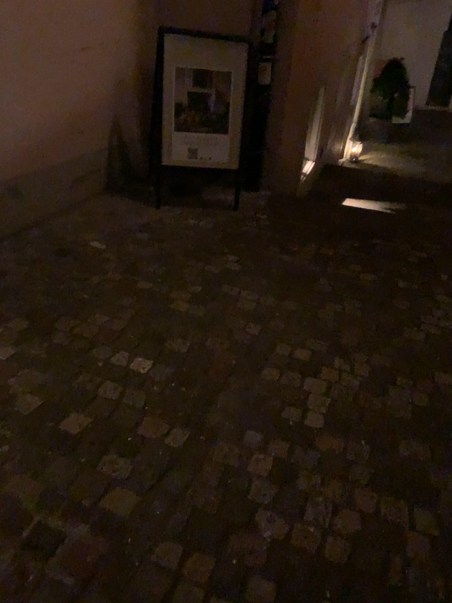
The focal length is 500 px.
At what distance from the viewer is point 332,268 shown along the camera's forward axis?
3.05 m

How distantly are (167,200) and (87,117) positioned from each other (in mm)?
820

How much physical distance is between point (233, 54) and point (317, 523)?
299 cm

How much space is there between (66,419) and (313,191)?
334 centimetres

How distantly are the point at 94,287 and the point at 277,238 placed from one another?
1400 millimetres

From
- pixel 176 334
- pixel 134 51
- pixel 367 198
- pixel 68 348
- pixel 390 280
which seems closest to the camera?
pixel 68 348

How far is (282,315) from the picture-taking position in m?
2.49

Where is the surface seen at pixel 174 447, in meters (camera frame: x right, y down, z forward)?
(-0.17, 0.51, 1.67)

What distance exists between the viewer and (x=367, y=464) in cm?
166

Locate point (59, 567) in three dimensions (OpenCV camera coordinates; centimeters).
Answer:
(-42, 69, 127)

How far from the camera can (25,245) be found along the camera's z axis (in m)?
2.83

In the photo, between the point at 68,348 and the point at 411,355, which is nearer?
the point at 68,348

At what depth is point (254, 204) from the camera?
12.9 ft

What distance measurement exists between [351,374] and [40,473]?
126 centimetres

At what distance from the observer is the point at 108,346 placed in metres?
2.10

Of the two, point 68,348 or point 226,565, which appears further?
point 68,348

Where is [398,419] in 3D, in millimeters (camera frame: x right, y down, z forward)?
(648, 466, 1877)

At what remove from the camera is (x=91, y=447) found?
162 centimetres

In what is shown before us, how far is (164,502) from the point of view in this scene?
1481 mm

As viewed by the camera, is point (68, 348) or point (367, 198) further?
point (367, 198)

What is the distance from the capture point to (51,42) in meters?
2.77

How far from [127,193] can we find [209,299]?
63.0 inches

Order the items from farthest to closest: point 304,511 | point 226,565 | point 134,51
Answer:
1. point 134,51
2. point 304,511
3. point 226,565
